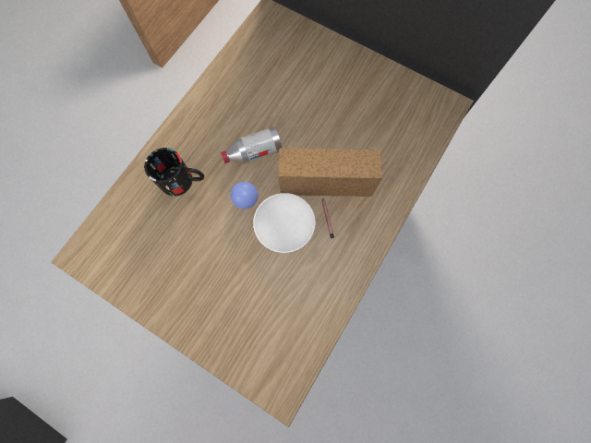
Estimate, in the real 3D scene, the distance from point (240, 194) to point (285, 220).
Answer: about 12.9 cm
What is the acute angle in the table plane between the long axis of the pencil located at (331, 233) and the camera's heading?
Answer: about 10°
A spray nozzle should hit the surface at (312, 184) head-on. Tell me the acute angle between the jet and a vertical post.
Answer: about 90°
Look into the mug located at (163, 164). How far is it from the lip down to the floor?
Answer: about 9.5 cm
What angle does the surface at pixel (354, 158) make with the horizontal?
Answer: about 0°
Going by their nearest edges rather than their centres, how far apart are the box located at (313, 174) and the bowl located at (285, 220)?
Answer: about 0.8 cm
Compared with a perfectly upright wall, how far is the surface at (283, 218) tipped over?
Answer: about 90°
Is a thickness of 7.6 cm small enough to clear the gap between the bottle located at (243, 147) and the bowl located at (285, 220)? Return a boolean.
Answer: true
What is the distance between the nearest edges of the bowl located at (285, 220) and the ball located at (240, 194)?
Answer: about 1.3 cm
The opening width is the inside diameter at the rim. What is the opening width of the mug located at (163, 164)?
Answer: about 7.8 cm
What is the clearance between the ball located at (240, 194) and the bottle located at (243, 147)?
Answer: about 5.4 cm
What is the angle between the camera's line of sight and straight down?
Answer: about 16°
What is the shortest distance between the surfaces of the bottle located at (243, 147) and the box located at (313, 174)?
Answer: about 3.7 cm
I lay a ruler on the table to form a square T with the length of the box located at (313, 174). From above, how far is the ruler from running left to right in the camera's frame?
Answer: about 87°
